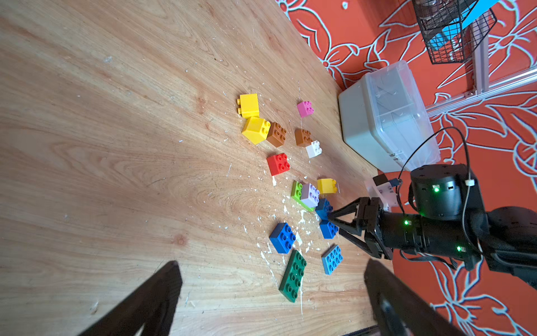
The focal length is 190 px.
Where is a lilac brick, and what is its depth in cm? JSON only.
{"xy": [310, 193], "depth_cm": 36.0}
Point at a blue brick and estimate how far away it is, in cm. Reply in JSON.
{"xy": [282, 237], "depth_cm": 28.9}
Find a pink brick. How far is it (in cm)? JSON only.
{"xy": [304, 106], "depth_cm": 45.2}
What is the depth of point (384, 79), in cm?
56.6
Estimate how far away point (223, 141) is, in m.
0.283
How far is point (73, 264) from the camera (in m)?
0.150
